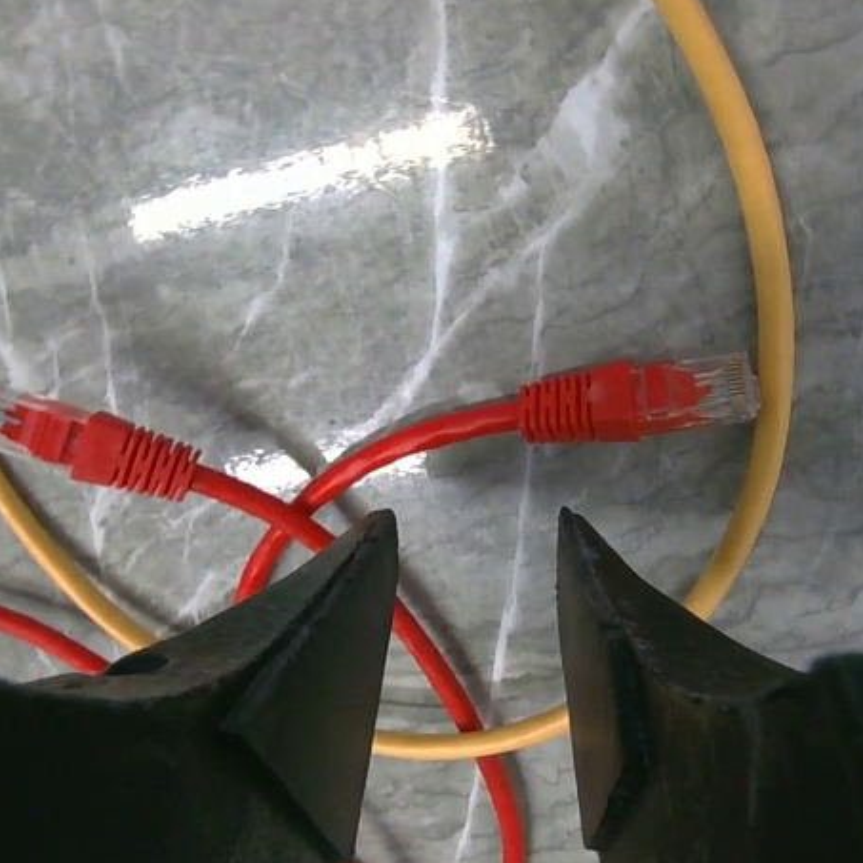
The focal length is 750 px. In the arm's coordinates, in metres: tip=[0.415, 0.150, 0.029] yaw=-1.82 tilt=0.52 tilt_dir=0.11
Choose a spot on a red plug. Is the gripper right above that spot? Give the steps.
Red plug: at (107, 450)
Going straight down, the gripper lands at: (491, 495)
Gap right in the image ≈ -0.072 m
Gap up in the image ≈ 0.016 m
Image right, in the arm's axes = (cos(yaw), sin(yaw)) = (cos(-1.82), sin(-1.82)) = (-0.247, -0.969)
Image up, in the arm's axes = (-sin(yaw), cos(yaw)) = (0.969, -0.247)
Move = gap right × image right + gap up × image up = -0.072 × (-0.247, -0.969) + 0.016 × (0.969, -0.247) = (0.033, 0.066) m
Target = tip + move = (0.415, 0.150) + (0.033, 0.066) = (0.448, 0.216) m
Length of the move = √(0.033² + 0.066²) = 0.074 m
Lined up (within 0.02 m)? 0.074 ≥ 0.02, so no
